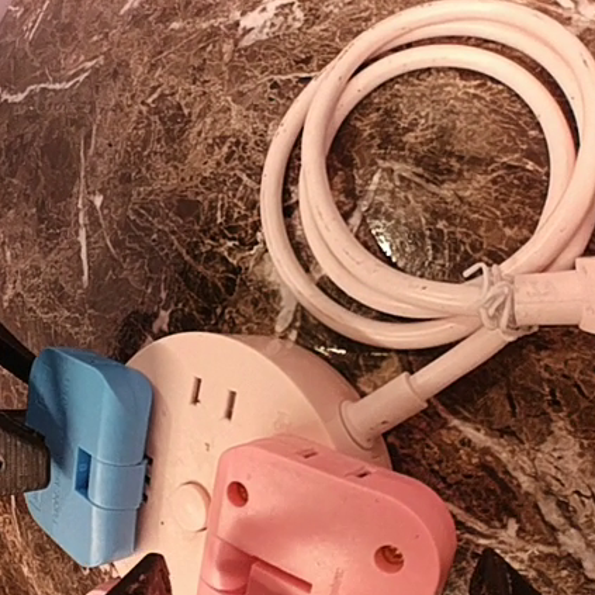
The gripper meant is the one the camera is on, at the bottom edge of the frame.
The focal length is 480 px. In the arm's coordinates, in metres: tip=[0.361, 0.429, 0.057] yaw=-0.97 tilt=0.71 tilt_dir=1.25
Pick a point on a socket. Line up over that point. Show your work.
Socket: at (229, 391)
Where the gripper would land: (321, 580)
Offset right in the picture ≈ -0.033 m
Offset up in the picture ≈ 0.041 m
Picture right, in the arm's axes = (cos(yaw), sin(yaw)) = (cos(-0.97), sin(-0.97)) = (0.565, -0.825)
Picture up, in the arm's axes = (-sin(yaw), cos(yaw)) = (0.825, 0.565)
Move = offset right × picture right + offset up × picture up = -0.033 × (0.565, -0.825) + 0.041 × (0.825, 0.565) = (0.015, 0.050) m
Target = tip + move = (0.361, 0.429) + (0.015, 0.050) = (0.376, 0.479) m
Distance to move = √(0.015² + 0.050²) = 0.052 m
Already lined up (within 0.02 m)? 0.052 ≥ 0.02, so no
